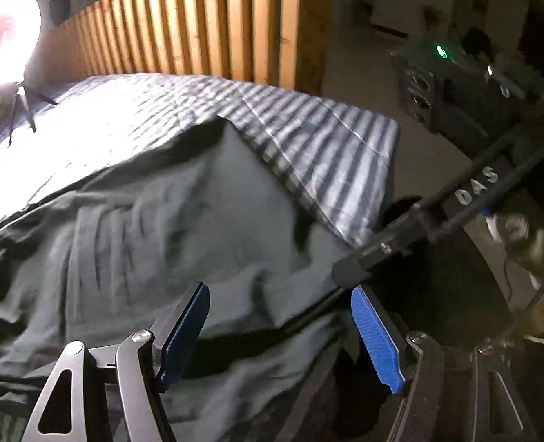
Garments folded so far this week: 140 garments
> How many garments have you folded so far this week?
I have folded 140 garments so far this week.
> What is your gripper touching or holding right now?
Dark fabric
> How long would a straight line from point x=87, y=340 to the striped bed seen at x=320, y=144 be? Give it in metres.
roughly 0.310m
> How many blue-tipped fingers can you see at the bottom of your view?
Two
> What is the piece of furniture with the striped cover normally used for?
Sleeping or resting
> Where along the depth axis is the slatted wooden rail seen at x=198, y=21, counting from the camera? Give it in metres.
roughly 0.367m
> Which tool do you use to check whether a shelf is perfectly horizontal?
A spirit level
